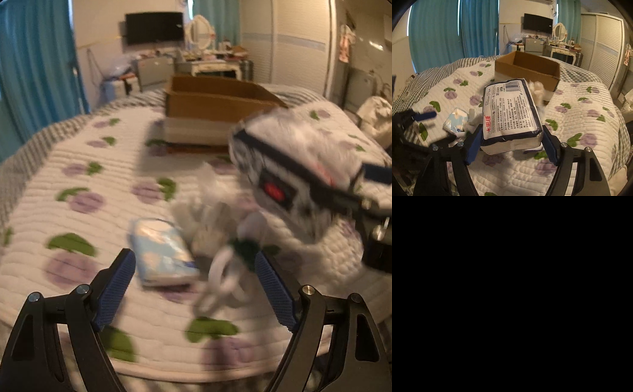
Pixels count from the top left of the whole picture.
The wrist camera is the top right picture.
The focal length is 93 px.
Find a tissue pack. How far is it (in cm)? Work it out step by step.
Pixel: (511, 110)
Endpoints: (482, 120), (537, 111)
Size in the image = √((537 - 482)² + (120 - 111)²) = 56 px
Physical size ≈ 6.7 cm
Depth = focal length · physical size / size in the image = 93 · 6.7 / 56 = 11.1 cm
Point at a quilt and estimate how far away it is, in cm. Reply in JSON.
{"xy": [580, 120], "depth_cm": 20.0}
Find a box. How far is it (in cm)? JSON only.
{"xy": [527, 71], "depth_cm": 25.8}
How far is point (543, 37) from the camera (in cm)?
180.3
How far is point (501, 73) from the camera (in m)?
0.302
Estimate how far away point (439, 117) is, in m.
0.193
